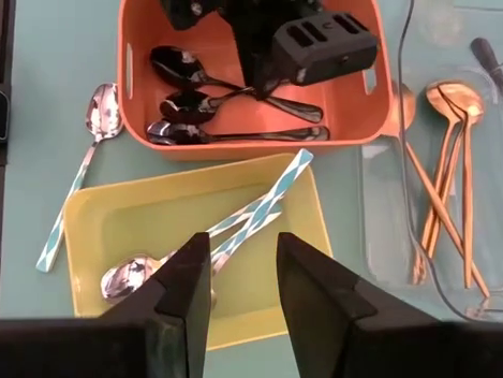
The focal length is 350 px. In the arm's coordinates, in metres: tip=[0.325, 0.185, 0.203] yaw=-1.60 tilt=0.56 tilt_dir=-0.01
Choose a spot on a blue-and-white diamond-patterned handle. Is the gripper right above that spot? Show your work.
Blue-and-white diamond-patterned handle: at (221, 253)
Going straight down, the gripper lands at: (225, 260)
Offset right in the image ≈ -0.003 m
Offset up in the image ≈ 0.006 m
Image right, in the arm's axes = (cos(yaw), sin(yaw)) = (cos(-1.60), sin(-1.60)) = (-0.029, -1.000)
Image up, in the arm's axes = (-sin(yaw), cos(yaw)) = (1.000, -0.029)
Move = offset right * image right + offset up * image up = -0.003 * (-0.029, -1.000) + 0.006 * (1.000, -0.029) = (0.006, 0.003) m
Goal = tip + move = (0.325, 0.185) + (0.006, 0.003) = (0.331, 0.188) m
Length of the move = sqrt(0.006^2 + 0.003^2) = 0.007 m
Lined up (within 0.02 m)? 0.007 < 0.02, so yes
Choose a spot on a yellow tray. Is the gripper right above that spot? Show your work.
Yellow tray: at (135, 216)
Going straight down, the gripper lands at: (225, 260)
Offset right in the image ≈ -0.078 m
Offset up in the image ≈ 0.039 m
Image right, in the arm's axes = (cos(yaw), sin(yaw)) = (cos(-1.60), sin(-1.60)) = (-0.029, -1.000)
Image up, in the arm's axes = (-sin(yaw), cos(yaw)) = (1.000, -0.029)
Move = offset right * image right + offset up * image up = -0.078 * (-0.029, -1.000) + 0.039 * (1.000, -0.029) = (0.041, 0.077) m
Goal = tip + move = (0.325, 0.185) + (0.041, 0.077) = (0.366, 0.262) m
Length of the move = sqrt(0.041^2 + 0.077^2) = 0.087 m
Lined up (within 0.02 m)? 0.087 >= 0.02, so no
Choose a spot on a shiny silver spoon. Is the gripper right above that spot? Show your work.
Shiny silver spoon: at (102, 118)
Going straight down, the gripper lands at: (225, 260)
Offset right in the image ≈ -0.110 m
Offset up in the image ≈ 0.125 m
Image right, in the arm's axes = (cos(yaw), sin(yaw)) = (cos(-1.60), sin(-1.60)) = (-0.029, -1.000)
Image up, in the arm's axes = (-sin(yaw), cos(yaw)) = (1.000, -0.029)
Move = offset right * image right + offset up * image up = -0.110 * (-0.029, -1.000) + 0.125 * (1.000, -0.029) = (0.128, 0.106) m
Goal = tip + move = (0.325, 0.185) + (0.128, 0.106) = (0.453, 0.291) m
Length of the move = sqrt(0.128^2 + 0.106^2) = 0.166 m
Lined up (within 0.02 m)? 0.166 >= 0.02, so no
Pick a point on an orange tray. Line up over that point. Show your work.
Orange tray: at (355, 105)
Going straight down, the gripper lands at: (225, 260)
Offset right in the image ≈ 0.112 m
Offset up in the image ≈ 0.131 m
Image right, in the arm's axes = (cos(yaw), sin(yaw)) = (cos(-1.60), sin(-1.60)) = (-0.029, -1.000)
Image up, in the arm's axes = (-sin(yaw), cos(yaw)) = (1.000, -0.029)
Move = offset right * image right + offset up * image up = 0.112 * (-0.029, -1.000) + 0.131 * (1.000, -0.029) = (0.128, -0.116) m
Goal = tip + move = (0.325, 0.185) + (0.128, -0.116) = (0.453, 0.069) m
Length of the move = sqrt(0.128^2 + (-0.116)^2) = 0.173 m
Lined up before moving (within 0.02 m)? 0.173 >= 0.02, so no
